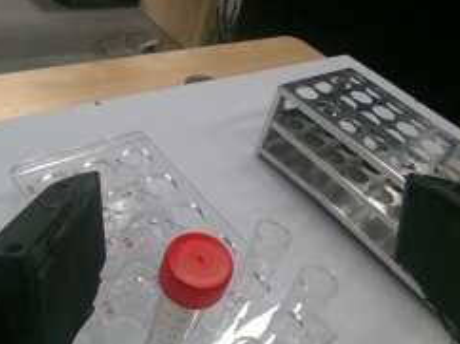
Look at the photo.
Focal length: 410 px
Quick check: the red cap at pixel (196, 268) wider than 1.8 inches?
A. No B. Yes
A.
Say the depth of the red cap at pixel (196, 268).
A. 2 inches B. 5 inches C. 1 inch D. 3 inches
B.
